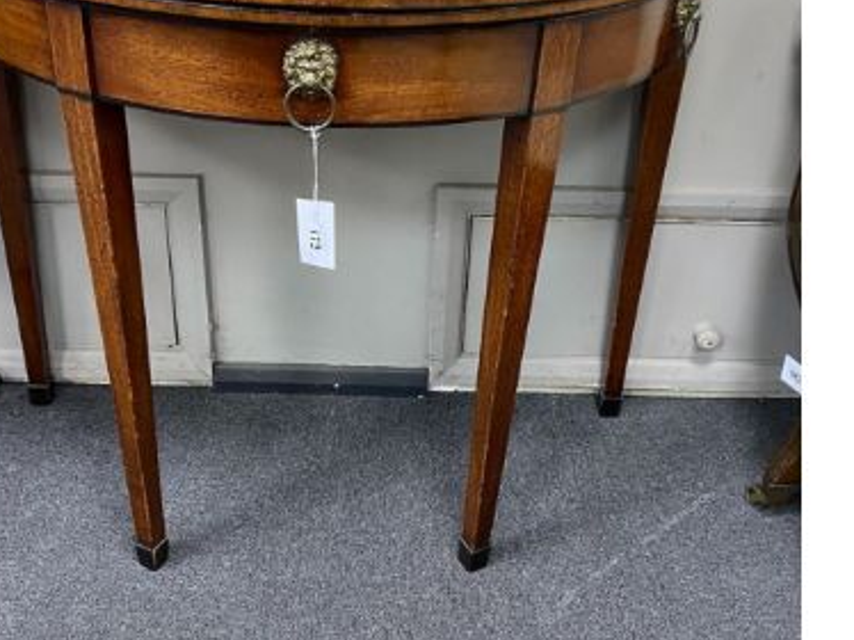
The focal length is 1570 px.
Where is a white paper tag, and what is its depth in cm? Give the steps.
Pixel: (316, 232)
Edges: (311, 200), (318, 266)
Apparent size = sqrt((318 - 311)^2 + (266 - 200)^2) = 66 px
True size ≈ 7.8 cm
Depth = focal length * true size / apparent size = 1570 * 7.8 / 66 = 185.5 cm
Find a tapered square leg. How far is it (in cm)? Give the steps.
Pixel: (113, 273)
Edges: (71, 8), (158, 565)
Apparent size = sqrt((158 - 71)^2 + (565 - 8)^2) = 564 px
True size ≈ 68.3 cm
Depth = focal length * true size / apparent size = 1570 * 68.3 / 564 = 190.1 cm
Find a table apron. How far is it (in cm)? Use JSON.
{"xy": [361, 60], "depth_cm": 168.2}
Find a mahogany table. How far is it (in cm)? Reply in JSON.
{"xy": [320, 40], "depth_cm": 166.3}
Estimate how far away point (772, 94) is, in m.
2.247
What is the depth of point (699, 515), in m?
2.251
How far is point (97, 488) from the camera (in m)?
2.299
